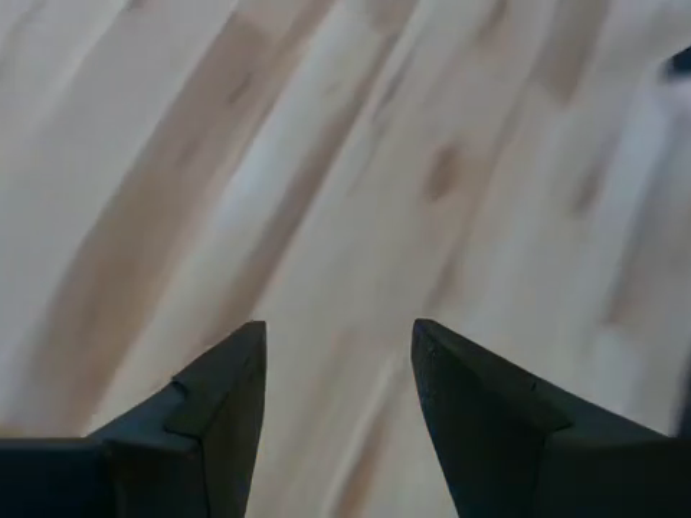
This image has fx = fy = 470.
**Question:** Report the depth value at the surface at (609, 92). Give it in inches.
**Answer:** 14.1 inches.

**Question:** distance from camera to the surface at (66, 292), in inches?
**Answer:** 7.9 inches.

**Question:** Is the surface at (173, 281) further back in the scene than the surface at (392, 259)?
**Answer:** No.

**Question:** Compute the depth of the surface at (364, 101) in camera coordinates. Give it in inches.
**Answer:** 10.7 inches.

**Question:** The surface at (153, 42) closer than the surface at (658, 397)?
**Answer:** Yes.

